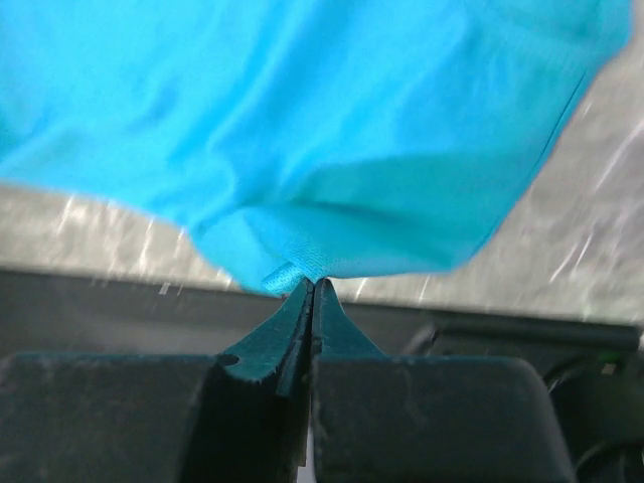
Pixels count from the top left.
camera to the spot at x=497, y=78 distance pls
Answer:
~200 millimeters
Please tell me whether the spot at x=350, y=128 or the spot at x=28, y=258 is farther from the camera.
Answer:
the spot at x=28, y=258
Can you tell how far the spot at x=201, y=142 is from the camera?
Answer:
~247 millimeters
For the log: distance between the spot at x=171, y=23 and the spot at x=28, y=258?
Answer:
~229 millimeters
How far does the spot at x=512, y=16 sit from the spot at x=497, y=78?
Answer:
~28 millimeters
